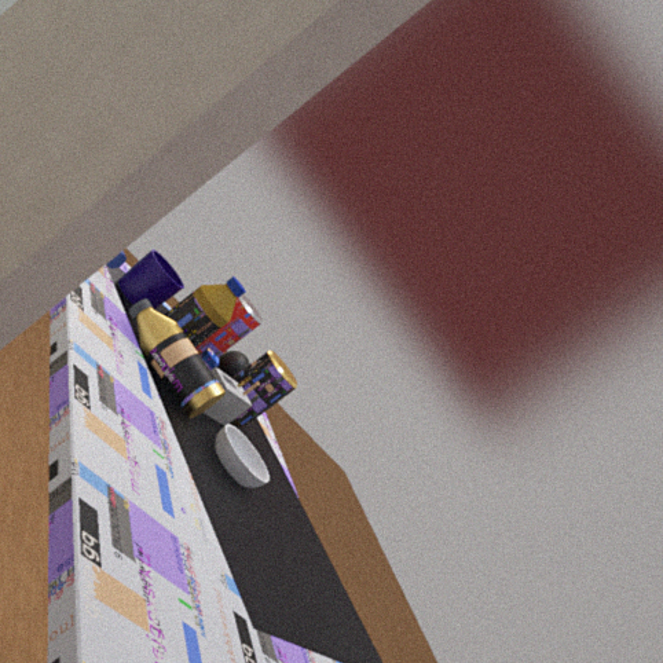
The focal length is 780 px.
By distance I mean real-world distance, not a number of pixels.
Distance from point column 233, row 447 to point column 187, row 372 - 11.4 cm
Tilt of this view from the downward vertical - 86 deg
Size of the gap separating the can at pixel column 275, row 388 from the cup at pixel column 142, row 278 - 15.9 cm
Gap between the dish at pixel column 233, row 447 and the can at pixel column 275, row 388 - 11.0 cm
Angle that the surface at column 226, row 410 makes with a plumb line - 0 deg
